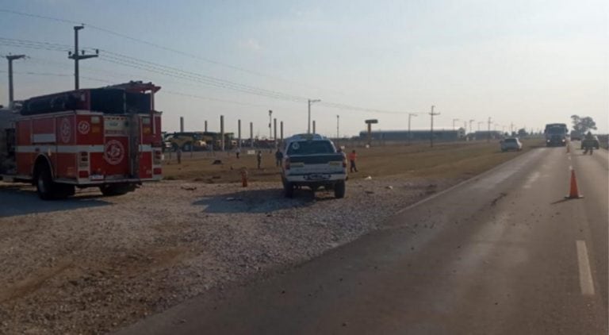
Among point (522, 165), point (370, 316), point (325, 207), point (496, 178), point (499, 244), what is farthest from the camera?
point (522, 165)

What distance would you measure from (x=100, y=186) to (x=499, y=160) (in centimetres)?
4054

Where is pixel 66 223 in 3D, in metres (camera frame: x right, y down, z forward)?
(-5.13, 1.20, 15.47)

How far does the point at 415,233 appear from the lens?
14.1m

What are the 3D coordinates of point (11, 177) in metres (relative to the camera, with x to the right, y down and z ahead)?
(-9.64, 0.33, 23.64)

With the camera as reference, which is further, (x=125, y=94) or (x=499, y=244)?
(x=125, y=94)

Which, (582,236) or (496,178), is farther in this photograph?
(496,178)

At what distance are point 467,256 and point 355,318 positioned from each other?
13.9 feet

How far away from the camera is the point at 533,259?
11.1 meters

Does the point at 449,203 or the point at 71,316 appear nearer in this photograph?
the point at 71,316

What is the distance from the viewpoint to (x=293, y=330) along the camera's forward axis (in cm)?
716

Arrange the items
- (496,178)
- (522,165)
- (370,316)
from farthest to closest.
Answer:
(522,165) > (496,178) > (370,316)

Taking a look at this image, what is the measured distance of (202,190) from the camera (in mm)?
25484

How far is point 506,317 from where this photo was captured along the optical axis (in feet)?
24.9

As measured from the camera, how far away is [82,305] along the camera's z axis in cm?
848

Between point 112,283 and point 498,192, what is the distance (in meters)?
16.9

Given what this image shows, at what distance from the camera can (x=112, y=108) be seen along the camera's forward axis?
68.0 feet

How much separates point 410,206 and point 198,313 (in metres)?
12.5

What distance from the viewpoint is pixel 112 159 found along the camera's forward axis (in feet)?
66.8

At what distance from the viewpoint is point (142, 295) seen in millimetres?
8898

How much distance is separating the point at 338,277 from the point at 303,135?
14.7 metres

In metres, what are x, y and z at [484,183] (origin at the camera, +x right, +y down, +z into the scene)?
(7.13, 0.65, 28.55)

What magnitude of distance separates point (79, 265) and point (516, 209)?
11594 millimetres
